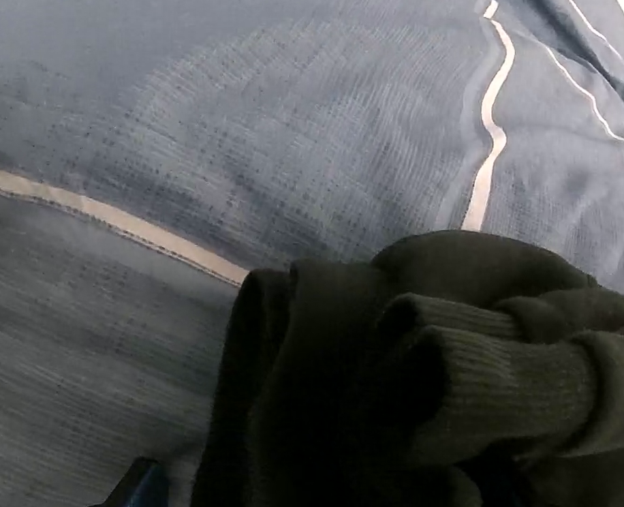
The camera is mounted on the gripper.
Depth of the surface at 300,207 from the viewer?
A: 71.0 centimeters B: 22.3 centimeters C: 12.5 centimeters D: 39.8 centimeters
C

Tell me how far into the scene the surface at 267,443 sits, measured from the camera.
A: 8.0 centimeters B: 30.3 centimeters C: 15.6 centimeters D: 4.1 centimeters
A

I want to know how far the surface at 236,151 is from the camera.
A: 12.4 centimeters B: 5.2 centimeters C: 19.1 centimeters D: 8.0 centimeters
A

Less than 6.6 centimeters between the lens and the surface at 307,31?
A: Yes B: No
B

Tell me the distance from the viewpoint to the surface at 430,320.
A: 2.8 centimeters B: 13.3 centimeters C: 4.7 centimeters D: 7.9 centimeters
D

Tell me the distance from the viewpoint to the surface at 193,150.
A: 11.9 centimeters B: 8.5 centimeters
A

